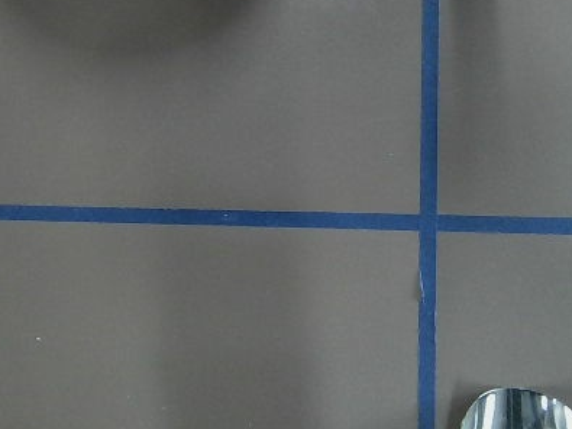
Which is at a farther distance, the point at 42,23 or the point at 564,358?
the point at 42,23

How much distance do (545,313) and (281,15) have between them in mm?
239

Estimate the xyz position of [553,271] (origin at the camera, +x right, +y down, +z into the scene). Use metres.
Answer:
(0.156, 0.033, 0.400)

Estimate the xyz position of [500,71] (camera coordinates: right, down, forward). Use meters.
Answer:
(0.129, -0.086, 0.404)

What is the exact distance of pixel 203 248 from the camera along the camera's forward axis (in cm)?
41.7

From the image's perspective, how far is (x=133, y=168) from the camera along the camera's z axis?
16.62 inches

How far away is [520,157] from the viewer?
1.320ft

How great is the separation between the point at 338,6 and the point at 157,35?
0.117 metres

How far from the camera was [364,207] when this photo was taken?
0.410 meters

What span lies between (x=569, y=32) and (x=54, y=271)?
35.0 cm

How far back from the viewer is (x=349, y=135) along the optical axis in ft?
1.349

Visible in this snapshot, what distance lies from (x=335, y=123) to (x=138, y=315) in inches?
6.73

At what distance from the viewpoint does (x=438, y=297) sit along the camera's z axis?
0.405 m

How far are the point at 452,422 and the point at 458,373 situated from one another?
0.029 metres

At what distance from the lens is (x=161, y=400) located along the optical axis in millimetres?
418

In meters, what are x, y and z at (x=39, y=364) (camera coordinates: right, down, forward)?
(-0.156, 0.095, 0.425)

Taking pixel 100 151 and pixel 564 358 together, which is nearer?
pixel 564 358

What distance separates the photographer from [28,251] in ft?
1.401

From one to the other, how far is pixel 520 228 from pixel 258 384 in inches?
7.16

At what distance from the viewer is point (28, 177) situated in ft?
1.405
